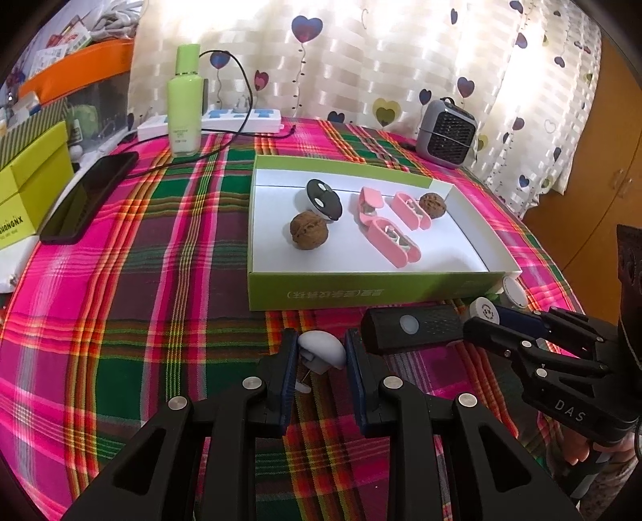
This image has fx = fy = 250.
Which is closer to where the photo was taken from, the point at (480, 129) or the point at (393, 231)? Reply in plain English.
The point at (393, 231) is closer.
what depth is the point at (234, 149) at
I need it in cm. Reply in plain English.
Estimated at 28.8 centimetres.
Along the viewing direction, how far away is the point at (348, 249)? I need it in cm. Reply in plain English.
19.7 centimetres, roughly.
What's the distance to the point at (462, 168) from the camera position? I need it in cm. Reply in plain English.
47.9 centimetres, roughly.
